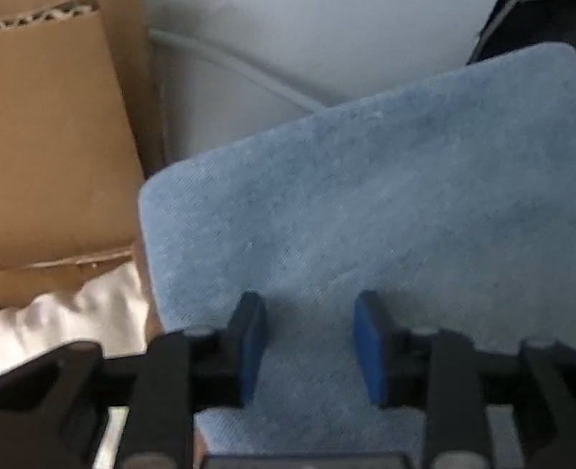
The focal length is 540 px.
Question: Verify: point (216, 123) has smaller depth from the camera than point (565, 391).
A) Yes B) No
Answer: B)

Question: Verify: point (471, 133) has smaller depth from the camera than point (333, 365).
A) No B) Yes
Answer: A)

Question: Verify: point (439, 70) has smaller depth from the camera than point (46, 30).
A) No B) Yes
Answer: A)

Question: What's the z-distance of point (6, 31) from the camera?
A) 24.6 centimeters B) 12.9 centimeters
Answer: B)

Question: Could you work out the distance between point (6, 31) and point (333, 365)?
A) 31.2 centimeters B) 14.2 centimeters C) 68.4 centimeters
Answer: B)

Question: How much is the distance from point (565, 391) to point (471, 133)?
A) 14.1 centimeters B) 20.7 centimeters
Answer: A)

